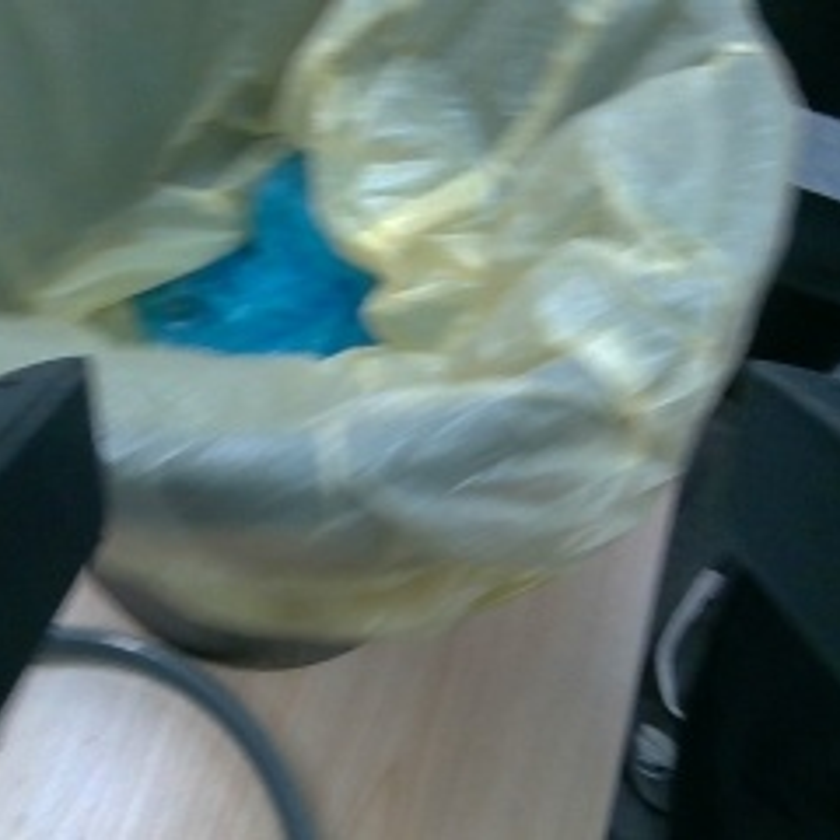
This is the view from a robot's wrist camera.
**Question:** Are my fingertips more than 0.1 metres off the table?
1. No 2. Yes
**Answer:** 2

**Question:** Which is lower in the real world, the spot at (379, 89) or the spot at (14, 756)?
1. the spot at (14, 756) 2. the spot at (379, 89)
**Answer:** 1

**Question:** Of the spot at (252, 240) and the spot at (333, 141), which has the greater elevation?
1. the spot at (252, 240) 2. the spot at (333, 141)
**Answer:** 2

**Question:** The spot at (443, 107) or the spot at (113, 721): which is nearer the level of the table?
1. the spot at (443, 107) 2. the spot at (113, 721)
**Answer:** 2

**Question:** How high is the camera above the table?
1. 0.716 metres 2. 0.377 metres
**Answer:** 2

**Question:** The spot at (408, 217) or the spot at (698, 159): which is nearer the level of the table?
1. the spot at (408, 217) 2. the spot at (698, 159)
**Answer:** 1

